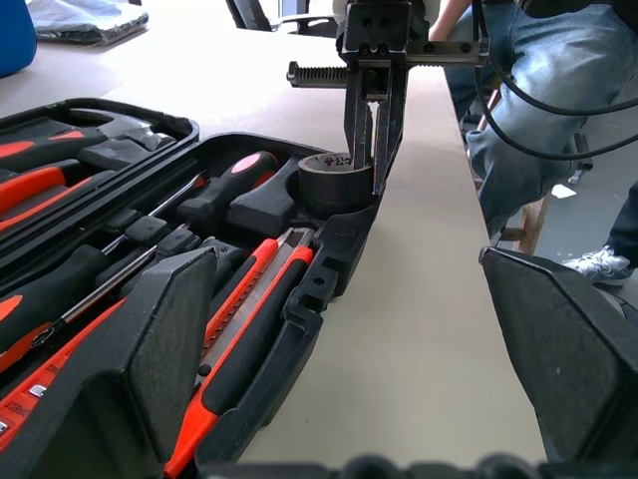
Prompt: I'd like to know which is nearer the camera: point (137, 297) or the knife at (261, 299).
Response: point (137, 297)

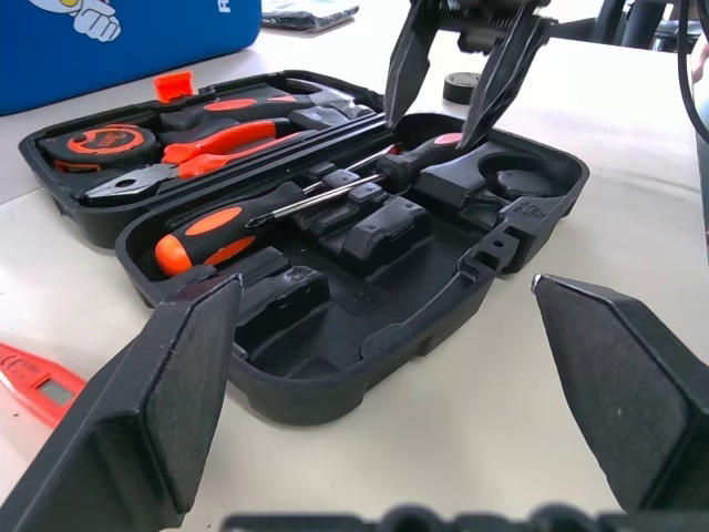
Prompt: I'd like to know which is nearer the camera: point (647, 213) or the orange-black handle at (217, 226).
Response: orange-black handle at (217, 226)

